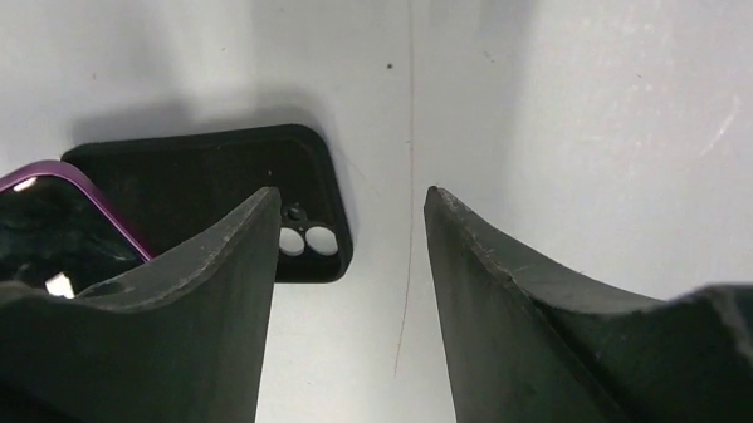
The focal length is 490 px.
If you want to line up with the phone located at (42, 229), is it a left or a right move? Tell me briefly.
The phone located at (42, 229) is positioned to the gripper's left.
